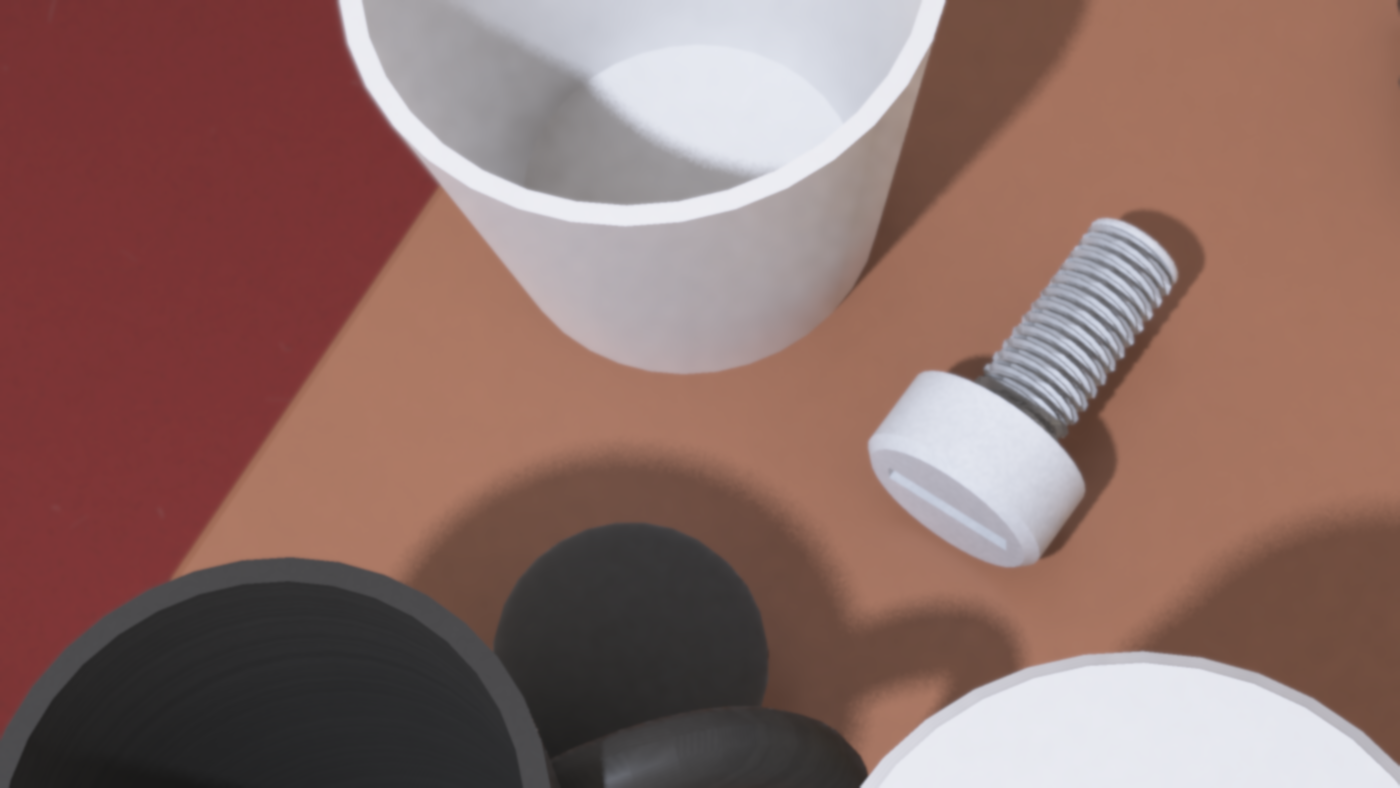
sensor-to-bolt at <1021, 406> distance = 47.3 cm
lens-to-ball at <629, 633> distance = 44.6 cm
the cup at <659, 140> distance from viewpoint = 51.8 cm
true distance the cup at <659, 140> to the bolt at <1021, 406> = 8.2 cm
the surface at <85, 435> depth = 144.7 cm
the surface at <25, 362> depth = 146.4 cm
